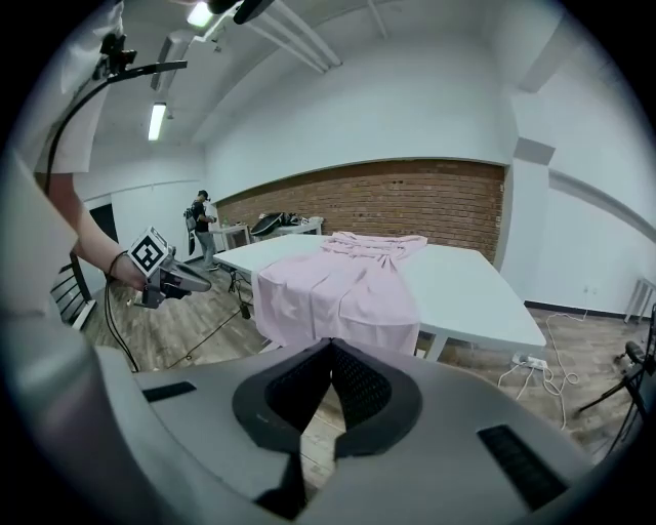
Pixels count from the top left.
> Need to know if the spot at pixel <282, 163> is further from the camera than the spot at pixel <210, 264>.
nope
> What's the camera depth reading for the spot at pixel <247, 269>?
0.50 m
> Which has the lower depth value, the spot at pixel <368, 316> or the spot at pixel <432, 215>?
the spot at pixel <368, 316>
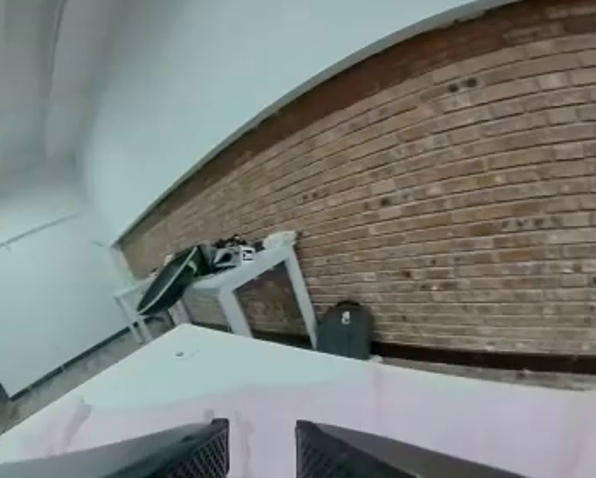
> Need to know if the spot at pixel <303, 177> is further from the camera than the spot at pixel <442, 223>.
yep
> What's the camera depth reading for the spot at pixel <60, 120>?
2.49 m
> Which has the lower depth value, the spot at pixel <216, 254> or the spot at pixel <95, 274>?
the spot at pixel <216, 254>
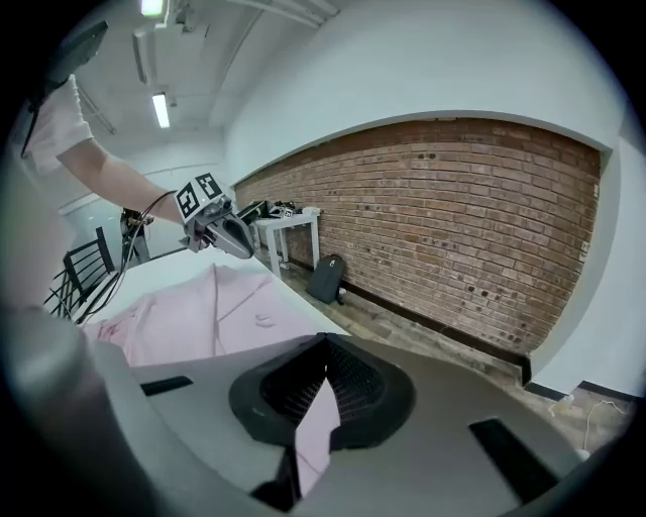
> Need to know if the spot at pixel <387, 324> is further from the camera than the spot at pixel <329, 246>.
nope
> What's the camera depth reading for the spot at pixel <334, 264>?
1.45 m
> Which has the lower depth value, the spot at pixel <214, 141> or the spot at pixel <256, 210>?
the spot at pixel <256, 210>
